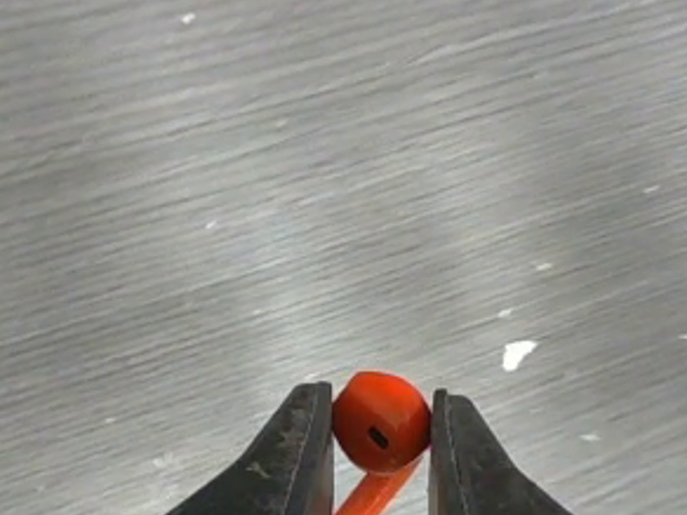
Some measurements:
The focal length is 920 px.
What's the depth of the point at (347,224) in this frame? Depth: 254 mm.
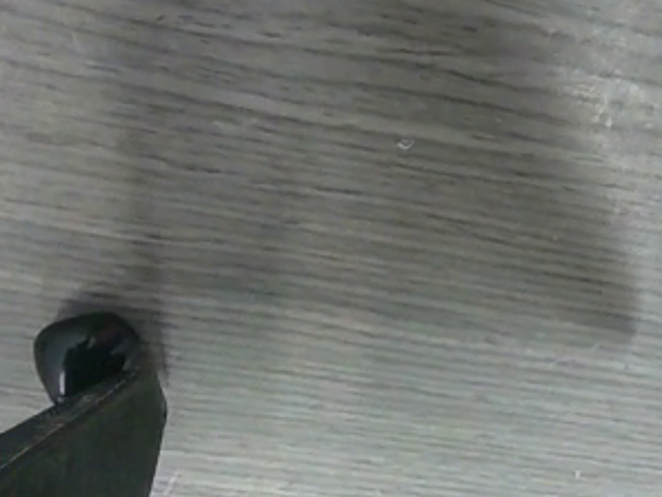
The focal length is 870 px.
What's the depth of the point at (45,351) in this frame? Depth: 145 mm.
